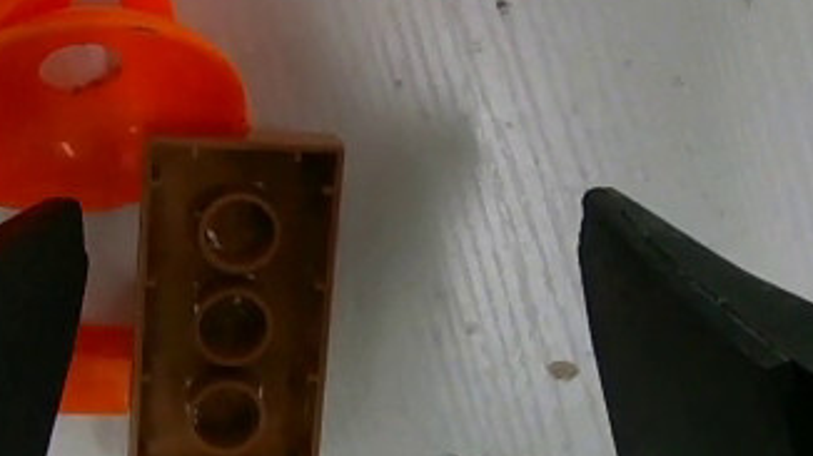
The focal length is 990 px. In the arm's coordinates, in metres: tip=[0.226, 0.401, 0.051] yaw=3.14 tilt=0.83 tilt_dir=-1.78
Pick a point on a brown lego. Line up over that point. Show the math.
Brown lego: pixel (238, 213)
Spot straight below the gripper: (320, 204)
Error right in the picture ~ -0.014 m
Error up in the picture ~ -0.001 m
Picture right, in the arm's axes = (cos(yaw), sin(yaw)) = (cos(3.14), sin(3.14)) = (-1.000, 0.002)
Picture up, in the arm's axes = (-sin(yaw), cos(yaw)) = (-0.002, -1.000)
Move = error right * picture right + error up * picture up = -0.014 * (-1.000, 0.002) + (-0.001) * (-0.002, -1.000) = (0.014, 0.001) m
New position = tip + move = (0.226, 0.401) + (0.014, 0.001) = (0.240, 0.402) m
Distance to move = sqrt(0.014**2 + 0.001**2) = 0.014 m
Lined up before the move (within 0.02 m)? 0.014 < 0.02, so yes
